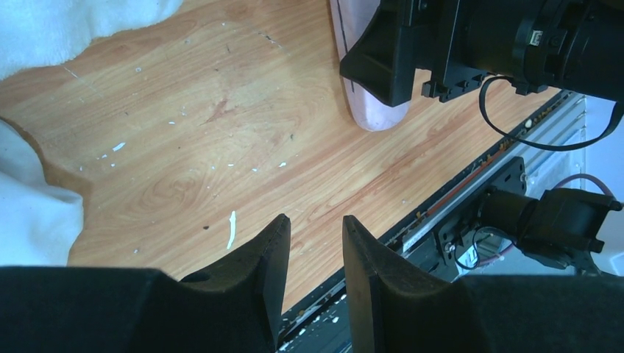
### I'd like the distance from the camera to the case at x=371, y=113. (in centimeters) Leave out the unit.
28.7

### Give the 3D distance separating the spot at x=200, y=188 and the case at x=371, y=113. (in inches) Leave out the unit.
6.3

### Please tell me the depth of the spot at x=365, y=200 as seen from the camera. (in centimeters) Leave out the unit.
34.3

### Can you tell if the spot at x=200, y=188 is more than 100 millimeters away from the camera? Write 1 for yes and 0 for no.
1

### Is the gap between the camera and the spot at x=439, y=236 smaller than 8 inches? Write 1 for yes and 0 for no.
0

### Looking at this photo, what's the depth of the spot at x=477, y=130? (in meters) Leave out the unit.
0.418

